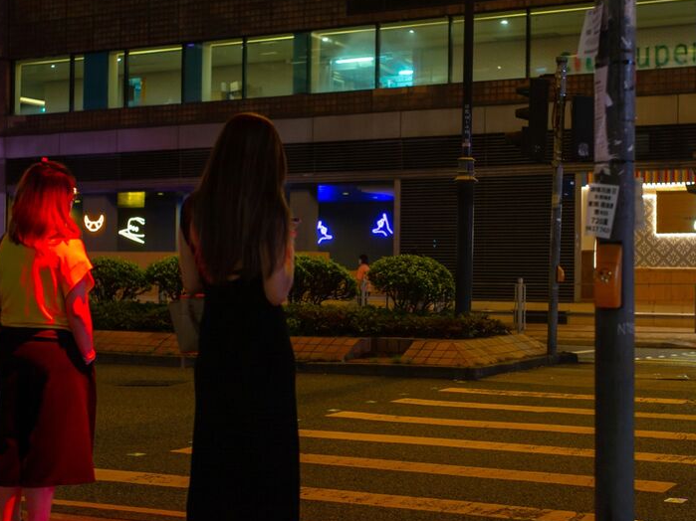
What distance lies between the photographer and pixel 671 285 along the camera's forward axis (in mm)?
29738

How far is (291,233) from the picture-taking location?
4.51 m

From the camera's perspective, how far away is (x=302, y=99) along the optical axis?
33494mm

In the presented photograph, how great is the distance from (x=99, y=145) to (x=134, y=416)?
26450 millimetres

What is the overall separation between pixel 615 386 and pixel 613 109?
3.46 feet

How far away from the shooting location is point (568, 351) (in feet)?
61.1

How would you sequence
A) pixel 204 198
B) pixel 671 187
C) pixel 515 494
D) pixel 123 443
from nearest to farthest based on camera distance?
1. pixel 204 198
2. pixel 515 494
3. pixel 123 443
4. pixel 671 187

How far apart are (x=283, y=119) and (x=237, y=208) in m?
29.7

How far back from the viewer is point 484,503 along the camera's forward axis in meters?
7.37

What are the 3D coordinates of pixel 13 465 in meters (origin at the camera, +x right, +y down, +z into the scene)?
(-1.63, 1.00, 5.49)

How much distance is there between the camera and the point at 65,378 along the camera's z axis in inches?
218

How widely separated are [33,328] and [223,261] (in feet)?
5.25

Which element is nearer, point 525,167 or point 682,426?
point 682,426

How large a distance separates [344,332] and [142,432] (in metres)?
6.94

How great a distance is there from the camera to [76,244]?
5731mm

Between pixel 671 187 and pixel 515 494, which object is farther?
pixel 671 187

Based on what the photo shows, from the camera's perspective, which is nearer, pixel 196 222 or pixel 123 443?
pixel 196 222

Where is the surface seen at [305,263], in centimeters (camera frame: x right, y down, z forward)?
(-73, 6, 1896)

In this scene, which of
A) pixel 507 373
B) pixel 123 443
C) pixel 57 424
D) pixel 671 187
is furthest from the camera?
pixel 671 187

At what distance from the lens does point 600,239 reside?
418 cm

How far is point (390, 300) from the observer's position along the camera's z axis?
64.5 ft

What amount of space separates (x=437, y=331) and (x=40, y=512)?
1123 centimetres

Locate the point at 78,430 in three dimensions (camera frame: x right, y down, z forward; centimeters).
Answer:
(-133, 84, 554)
